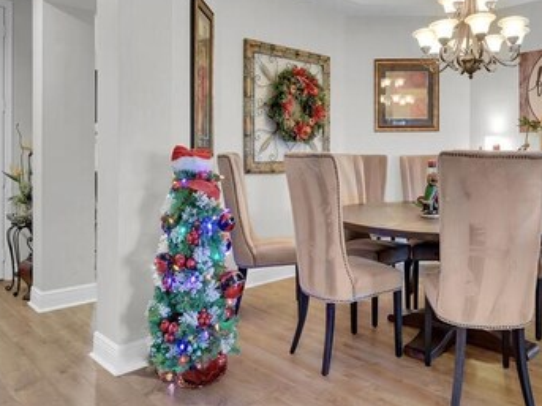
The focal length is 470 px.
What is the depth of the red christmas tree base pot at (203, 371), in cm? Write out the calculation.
Edge pixels: (178, 385), (228, 361)
Actual size ≈ 26.2 cm
Apparent size = √((228 - 178)² + (385 - 361)²) = 55 px
Distance from the camera = focal length × actual size / apparent size = 470 × 26.2 / 55 = 223.9 cm
